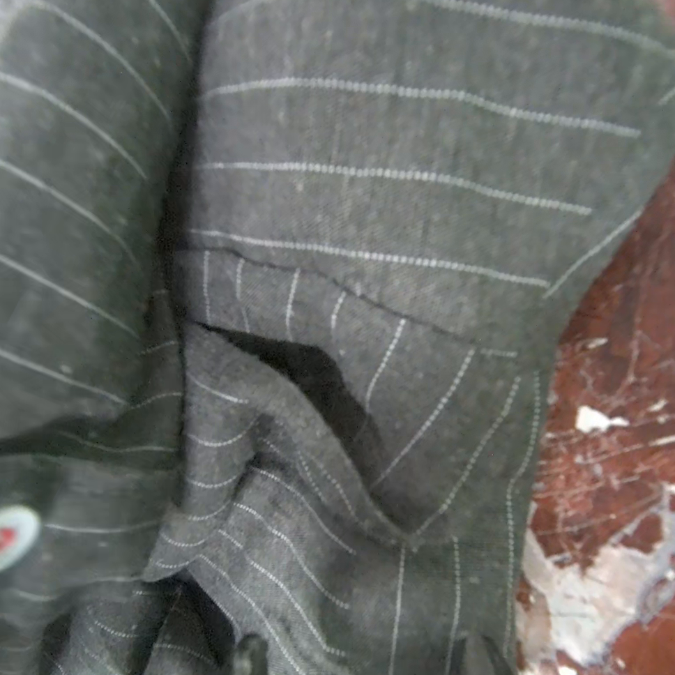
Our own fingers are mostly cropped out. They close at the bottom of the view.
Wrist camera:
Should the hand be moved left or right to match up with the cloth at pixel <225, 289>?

left

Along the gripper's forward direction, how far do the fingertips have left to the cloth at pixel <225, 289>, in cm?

about 2.7 centimeters

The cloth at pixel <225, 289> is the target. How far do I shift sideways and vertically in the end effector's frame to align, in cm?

left: 2.4 centimeters, then up: 6.3 centimeters

